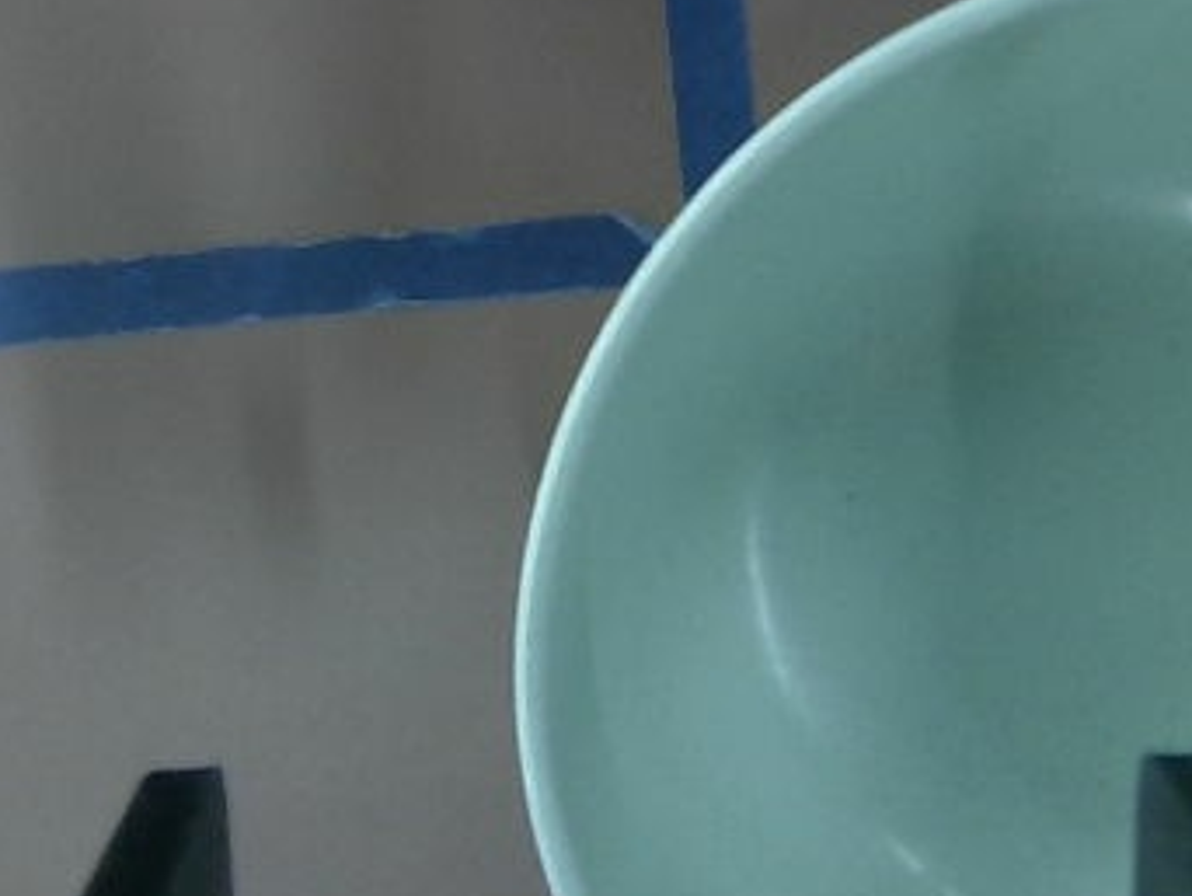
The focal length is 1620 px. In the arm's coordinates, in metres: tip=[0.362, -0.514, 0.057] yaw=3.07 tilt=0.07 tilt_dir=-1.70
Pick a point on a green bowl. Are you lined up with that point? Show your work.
Green bowl: pixel (1148, 364)
Going straight down, the gripper lands at: (665, 755)
Offset right in the image ≈ 0.059 m
Offset up in the image ≈ 0.038 m
Image right, in the arm's axes = (cos(yaw), sin(yaw)) = (cos(3.07), sin(3.07)) = (-0.997, 0.072)
Image up, in the arm's axes = (-sin(yaw), cos(yaw)) = (-0.072, -0.997)
Move = offset right · image right + offset up · image up = 0.059 · (-0.997, 0.072) + 0.038 · (-0.072, -0.997) = (-0.062, -0.034) m
Goal = tip + move = (0.362, -0.514) + (-0.062, -0.034) = (0.300, -0.548) m
Distance to move = √((-0.062)² + (-0.034)²) = 0.071 m
Lined up (within 0.02 m)? 0.071 ≥ 0.02, so no
